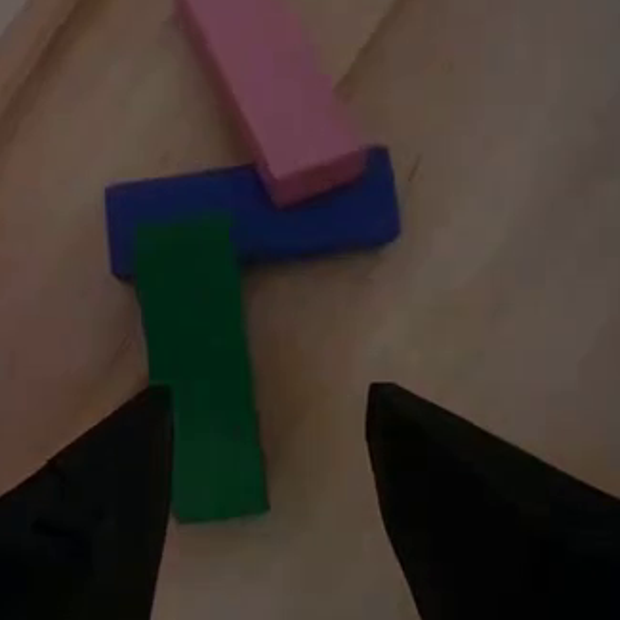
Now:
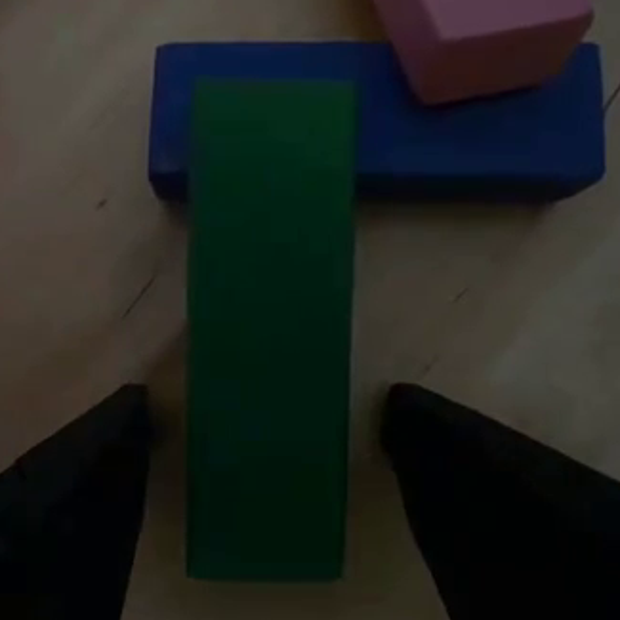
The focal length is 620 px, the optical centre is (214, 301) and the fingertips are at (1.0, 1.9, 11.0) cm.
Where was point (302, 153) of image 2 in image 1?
[201, 258]
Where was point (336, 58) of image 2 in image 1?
[219, 182]
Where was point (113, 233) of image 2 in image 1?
[97, 308]
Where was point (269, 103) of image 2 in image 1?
[178, 230]
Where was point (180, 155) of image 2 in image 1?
[128, 266]
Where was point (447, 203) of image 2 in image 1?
[312, 256]
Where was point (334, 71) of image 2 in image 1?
[219, 192]
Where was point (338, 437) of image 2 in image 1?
[249, 422]
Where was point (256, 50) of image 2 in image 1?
[168, 184]
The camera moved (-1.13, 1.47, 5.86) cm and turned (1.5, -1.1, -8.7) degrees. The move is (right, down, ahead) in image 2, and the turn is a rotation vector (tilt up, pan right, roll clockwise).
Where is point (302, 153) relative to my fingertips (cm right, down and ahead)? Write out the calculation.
In image 1: (201, 258)
Lens distortion: small
With the camera's turn undone = (201, 258) rotated by (-1.5, 1.1, 8.7) degrees = (218, 274)
Shift in y = 274 - 153 = 121 px
Pixels from centre = 274 - 301 = -27 px
Depth = (focal length * move down - pixels from centre * move ahead) / shift = (620 * 1.47 - (-27) * 5.86) / 121 = (911.4 - (-158.22)) / 121 = 1069.62 / 121 = 8.8 cm
Right of the camera = (x - centre x) * depth / focal length = (302 - 214) * 8.8 / 620 = 1.2 cm
Down from the camera = (y - centre y) * depth / focal length = (153 - 301) * 8.8 / 620 = -2.1 cm
From the fingertips = (right, down, depth) - fingertips = (1.2, -2.1, 8.8) - (1.0, 1.9, 11.0) = (0.2, -4.0, -2.2) cm
If I closed now, would that point be between the fingertips? no
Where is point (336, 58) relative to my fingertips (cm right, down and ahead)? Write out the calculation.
In image 1: (219, 182)
Lens distortion: small
With the camera's turn undone = (219, 182) rotated by (-1.5, 1.1, 8.7) degrees = (247, 202)
Shift in y = 202 - 58 = 144 px
Pixels from centre = 202 - 301 = -99 px
Depth = (focal length * move down - pixels from centre * move ahead) / shift = (620 * 1.47 - (-99) * 5.86) / 144 = (911.4 - (-580.14)) / 144 = 1491.54 / 144 = 10.4 cm
Right of the camera = (x - centre x) * depth / focal length = (336 - 214) * 10.4 / 620 = 2.0 cm
Down from the camera = (y - centre y) * depth / focal length = (58 - 301) * 10.4 / 620 = -4.1 cm
From the fingertips = (right, down, depth) - fingertips = (2.0, -4.1, 10.4) - (1.0, 1.9, 11.0) = (1.0, -6.0, -0.6) cm
If I closed now, would that point be between the fingertips? no
